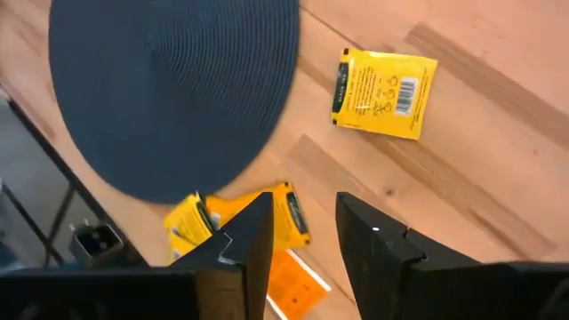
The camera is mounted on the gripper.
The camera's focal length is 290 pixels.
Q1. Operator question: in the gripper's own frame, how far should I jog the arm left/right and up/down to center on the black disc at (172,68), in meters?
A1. You'd move 0.136 meters to the left and 0.037 meters up.

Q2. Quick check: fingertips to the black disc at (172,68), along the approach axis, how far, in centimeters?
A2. 24.7 centimeters in the pointing direction.

